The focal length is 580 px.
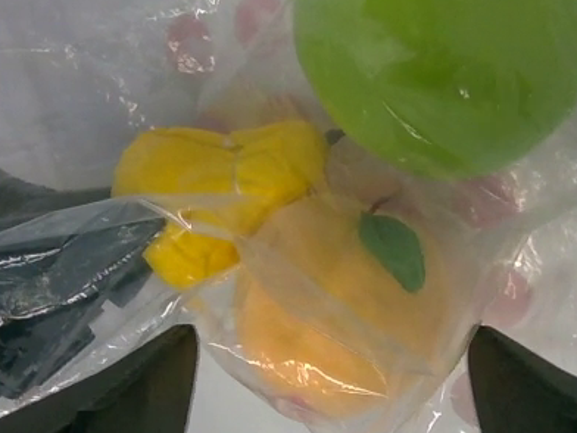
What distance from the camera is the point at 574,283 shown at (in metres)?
0.200

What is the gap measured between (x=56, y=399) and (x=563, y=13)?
0.435 feet

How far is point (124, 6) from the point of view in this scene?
283mm

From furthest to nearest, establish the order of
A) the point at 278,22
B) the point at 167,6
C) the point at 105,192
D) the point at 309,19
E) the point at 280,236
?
1. the point at 105,192
2. the point at 167,6
3. the point at 278,22
4. the point at 280,236
5. the point at 309,19

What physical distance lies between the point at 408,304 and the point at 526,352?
65 millimetres

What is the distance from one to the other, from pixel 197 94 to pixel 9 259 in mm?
112

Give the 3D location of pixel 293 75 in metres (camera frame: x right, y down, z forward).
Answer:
(0.003, -0.057, 0.241)

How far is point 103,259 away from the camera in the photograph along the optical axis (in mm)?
213

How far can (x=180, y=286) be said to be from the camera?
0.740ft

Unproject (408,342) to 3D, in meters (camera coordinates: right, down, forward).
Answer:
(0.037, 0.039, 0.174)

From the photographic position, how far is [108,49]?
29.8cm

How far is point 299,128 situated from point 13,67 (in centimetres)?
20.5

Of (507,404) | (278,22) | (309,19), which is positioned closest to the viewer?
(507,404)

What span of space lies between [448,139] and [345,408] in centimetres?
8.8

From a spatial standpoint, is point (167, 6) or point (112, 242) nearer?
point (112, 242)

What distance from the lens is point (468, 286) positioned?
0.669ft

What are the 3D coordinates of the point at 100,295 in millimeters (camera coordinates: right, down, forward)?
(-69, 30, 219)

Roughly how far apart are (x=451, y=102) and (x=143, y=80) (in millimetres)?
192

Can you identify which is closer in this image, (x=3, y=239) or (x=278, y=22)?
(x=3, y=239)

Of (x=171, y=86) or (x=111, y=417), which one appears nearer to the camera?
(x=111, y=417)

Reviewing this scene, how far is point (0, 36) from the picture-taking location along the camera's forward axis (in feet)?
1.129

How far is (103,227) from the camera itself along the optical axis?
0.696 feet

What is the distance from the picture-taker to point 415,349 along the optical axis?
173mm
